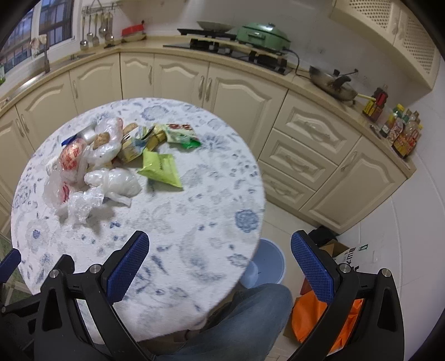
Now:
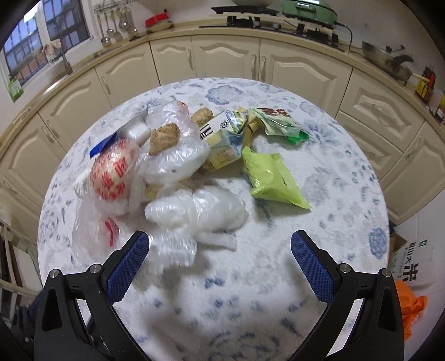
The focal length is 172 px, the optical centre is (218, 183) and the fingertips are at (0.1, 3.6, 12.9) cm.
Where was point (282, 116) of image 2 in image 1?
[183, 129]
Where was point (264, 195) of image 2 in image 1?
[148, 175]
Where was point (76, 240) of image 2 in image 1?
[43, 200]
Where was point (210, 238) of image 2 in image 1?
[116, 196]
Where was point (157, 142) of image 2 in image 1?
[97, 142]
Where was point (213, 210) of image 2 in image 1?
[117, 179]
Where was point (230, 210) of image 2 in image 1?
[127, 181]
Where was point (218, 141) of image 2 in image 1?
[129, 144]
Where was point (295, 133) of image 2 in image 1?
[186, 141]
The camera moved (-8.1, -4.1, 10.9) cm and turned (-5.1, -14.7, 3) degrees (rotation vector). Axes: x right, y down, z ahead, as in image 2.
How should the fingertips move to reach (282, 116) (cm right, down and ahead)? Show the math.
In image 1: (183, 129)
Lens distortion: too large to triangulate
Depth by eye ≈ 21.3 cm
Right of the camera ≈ 8.8 cm
Down from the camera ≈ -9.2 cm
From the fingertips = (right, down, depth) − fingertips = (8.8, -9.2, 21.3) − (0.1, 3.6, 12.9) = (8.7, -12.8, 8.4) cm
Between the fingers? no
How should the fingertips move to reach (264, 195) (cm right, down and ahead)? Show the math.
In image 1: (148, 175)
Lens distortion: too large to triangulate
Depth by eye ≈ 14.2 cm
Right of the camera = (x − centre x) × depth / focal length = (264 − 218) × 14.2 / 172 = 3.8 cm
Down from the camera = (y − centre y) × depth / focal length = (195 − 183) × 14.2 / 172 = 1.0 cm
From the fingertips = (right, down, depth) − fingertips = (3.8, 1.0, 14.2) − (0.1, 3.6, 12.9) = (3.7, -2.6, 1.3) cm
Between the fingers? no
